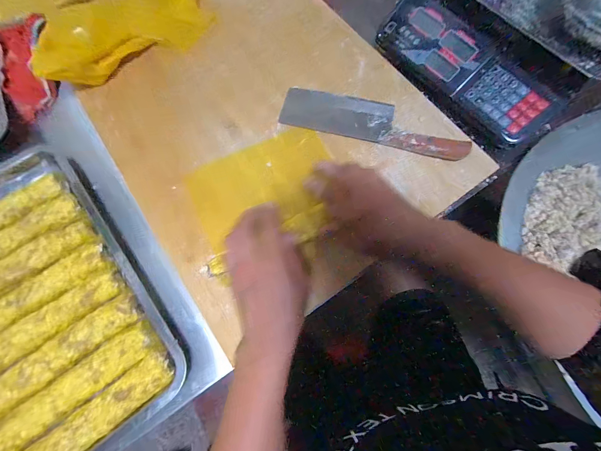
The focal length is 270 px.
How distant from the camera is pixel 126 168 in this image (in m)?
0.40

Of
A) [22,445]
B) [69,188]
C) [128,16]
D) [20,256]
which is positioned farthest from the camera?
[128,16]

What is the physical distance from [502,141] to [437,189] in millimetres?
145

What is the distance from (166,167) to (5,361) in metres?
0.30

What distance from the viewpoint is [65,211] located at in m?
0.38

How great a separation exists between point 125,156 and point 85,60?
6.80 inches

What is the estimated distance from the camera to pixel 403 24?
0.48 m

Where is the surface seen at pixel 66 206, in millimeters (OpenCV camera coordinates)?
(-332, -27, 379)

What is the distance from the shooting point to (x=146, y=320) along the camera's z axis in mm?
335

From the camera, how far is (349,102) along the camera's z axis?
1.486 feet

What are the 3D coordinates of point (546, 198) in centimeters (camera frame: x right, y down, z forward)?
(43.5, -4.8, 47.4)

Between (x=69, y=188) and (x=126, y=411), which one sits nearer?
(x=126, y=411)

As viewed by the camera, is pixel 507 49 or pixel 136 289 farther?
pixel 507 49

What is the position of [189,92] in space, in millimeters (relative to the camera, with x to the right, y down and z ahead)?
(-191, -229, 459)

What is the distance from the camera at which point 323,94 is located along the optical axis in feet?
1.52

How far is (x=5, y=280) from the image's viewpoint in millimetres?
337

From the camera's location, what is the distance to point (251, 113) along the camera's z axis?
44.3 cm

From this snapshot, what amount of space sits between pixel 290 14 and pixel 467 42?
0.32 metres

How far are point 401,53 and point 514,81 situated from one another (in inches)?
7.43

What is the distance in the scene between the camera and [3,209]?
0.37 meters

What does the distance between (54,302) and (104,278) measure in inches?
2.35

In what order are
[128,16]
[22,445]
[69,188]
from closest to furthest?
[22,445] < [69,188] < [128,16]

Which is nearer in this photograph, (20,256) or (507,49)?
(20,256)
